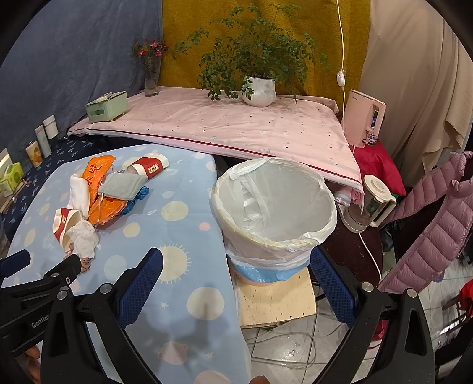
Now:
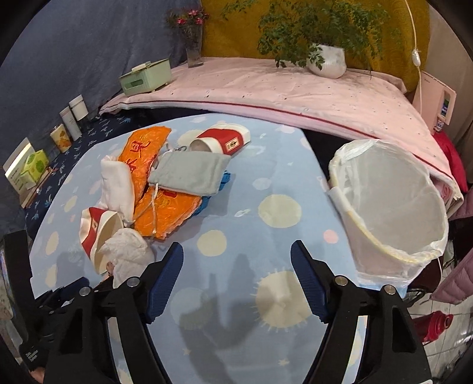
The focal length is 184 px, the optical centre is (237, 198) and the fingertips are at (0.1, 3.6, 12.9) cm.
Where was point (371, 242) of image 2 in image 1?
[235, 230]
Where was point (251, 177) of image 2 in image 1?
[163, 190]
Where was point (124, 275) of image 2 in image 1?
[79, 246]
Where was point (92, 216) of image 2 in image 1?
[62, 214]
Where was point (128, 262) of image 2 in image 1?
[83, 239]
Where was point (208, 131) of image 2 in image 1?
[141, 159]
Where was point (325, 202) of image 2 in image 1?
[208, 205]
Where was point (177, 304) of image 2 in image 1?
[107, 264]
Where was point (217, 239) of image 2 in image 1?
[134, 228]
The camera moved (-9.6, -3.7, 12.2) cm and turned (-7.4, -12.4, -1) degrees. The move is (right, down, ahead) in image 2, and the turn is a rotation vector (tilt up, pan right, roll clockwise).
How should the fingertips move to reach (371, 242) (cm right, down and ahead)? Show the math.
Same point in image 1: (235, 230)
Lens distortion: too large to triangulate
Depth ≈ 16.3 cm
Right of the camera ≈ 15.2 cm
Down from the camera ≈ 4.9 cm
Offset = (right, down, depth) - fingertips = (15.2, 4.9, 16.3) - (0.1, 3.6, 12.9) = (15.1, 1.3, 3.4) cm
Between the fingers? no
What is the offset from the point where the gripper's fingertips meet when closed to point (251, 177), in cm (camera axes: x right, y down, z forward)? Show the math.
Same point in image 1: (163, 190)
Lens distortion: too large to triangulate
Depth ≈ 26.4 cm
Right of the camera = (x - centre x) * depth / focal length = (251 - 237) * 26.4 / 184 = 2.0 cm
Down from the camera = (y - centre y) * depth / focal length = (177 - 198) * 26.4 / 184 = -3.0 cm
Offset = (right, down, depth) - fingertips = (2.0, -3.0, 26.4) - (0.1, 3.6, 12.9) = (1.9, -6.6, 13.5) cm
Between the fingers? no
